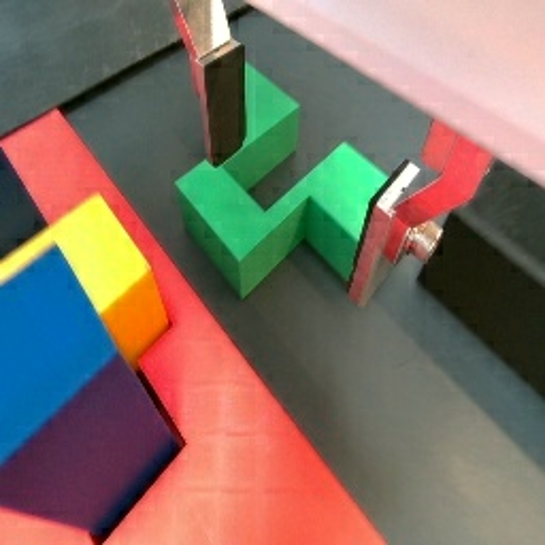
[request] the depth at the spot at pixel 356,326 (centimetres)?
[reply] 19.5 cm or so.
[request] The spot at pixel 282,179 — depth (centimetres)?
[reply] The depth is 24.7 cm.
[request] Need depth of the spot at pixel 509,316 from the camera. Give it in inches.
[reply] I'd say 6.7 in.
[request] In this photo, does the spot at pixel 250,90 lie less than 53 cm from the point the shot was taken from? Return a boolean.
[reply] true
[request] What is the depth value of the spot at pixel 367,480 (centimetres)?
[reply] Looks like 15.8 cm.
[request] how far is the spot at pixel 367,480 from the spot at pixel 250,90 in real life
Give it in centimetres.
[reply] Roughly 20.5 cm.
